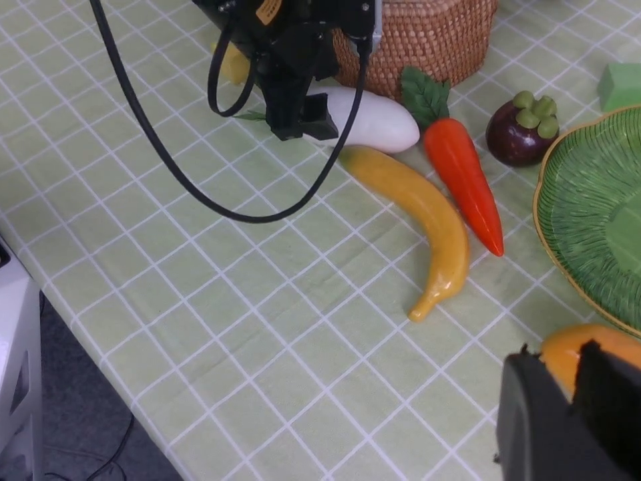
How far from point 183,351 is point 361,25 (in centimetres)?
29.0

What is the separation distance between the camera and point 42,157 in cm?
62.8

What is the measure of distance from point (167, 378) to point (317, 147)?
269 millimetres

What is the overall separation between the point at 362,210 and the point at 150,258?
200mm

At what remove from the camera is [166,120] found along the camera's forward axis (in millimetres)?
647

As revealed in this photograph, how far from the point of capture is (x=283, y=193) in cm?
58.5

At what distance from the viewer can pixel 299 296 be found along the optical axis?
52.4 cm

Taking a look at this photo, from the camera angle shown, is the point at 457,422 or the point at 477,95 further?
the point at 477,95

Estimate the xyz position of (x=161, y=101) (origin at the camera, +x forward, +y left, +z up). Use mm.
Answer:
(663, 172, 151)

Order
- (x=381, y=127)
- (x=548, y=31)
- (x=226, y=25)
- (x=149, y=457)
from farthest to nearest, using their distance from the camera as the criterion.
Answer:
1. (x=149, y=457)
2. (x=548, y=31)
3. (x=381, y=127)
4. (x=226, y=25)

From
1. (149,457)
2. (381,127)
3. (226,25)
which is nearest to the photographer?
(226,25)

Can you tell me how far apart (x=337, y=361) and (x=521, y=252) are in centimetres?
19.2

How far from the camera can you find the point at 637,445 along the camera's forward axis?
8.4cm

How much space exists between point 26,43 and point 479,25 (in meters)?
0.523

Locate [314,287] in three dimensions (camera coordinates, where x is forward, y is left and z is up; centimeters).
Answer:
(52.7, 0.6, -4.1)

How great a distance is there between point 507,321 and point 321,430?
0.582 feet

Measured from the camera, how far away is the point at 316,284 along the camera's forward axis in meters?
0.529

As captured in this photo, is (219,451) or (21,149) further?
(21,149)

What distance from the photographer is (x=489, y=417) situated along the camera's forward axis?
46.0cm

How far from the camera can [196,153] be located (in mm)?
619

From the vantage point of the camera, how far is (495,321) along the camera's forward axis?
50.3 centimetres

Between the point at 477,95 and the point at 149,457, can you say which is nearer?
the point at 477,95

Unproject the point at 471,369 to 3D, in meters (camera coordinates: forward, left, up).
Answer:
(0.481, -0.120, -0.103)
